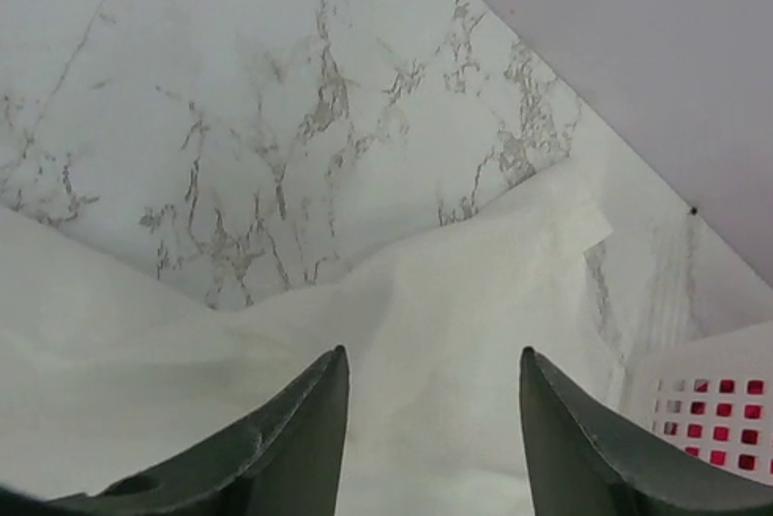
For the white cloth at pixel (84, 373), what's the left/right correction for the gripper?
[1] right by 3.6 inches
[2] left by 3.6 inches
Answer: [2]
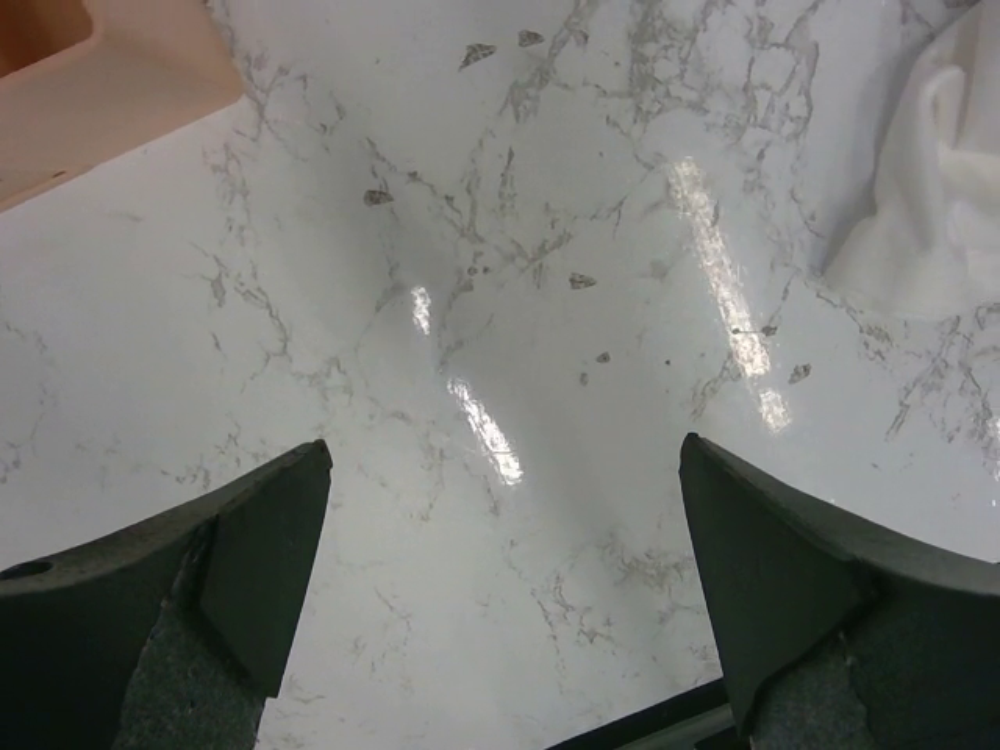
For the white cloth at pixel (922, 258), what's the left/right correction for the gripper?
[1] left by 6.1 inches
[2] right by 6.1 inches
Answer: [2]
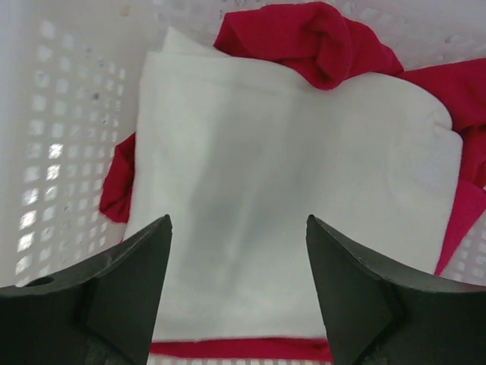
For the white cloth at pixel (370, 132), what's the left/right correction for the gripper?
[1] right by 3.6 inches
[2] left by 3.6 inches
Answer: [1]
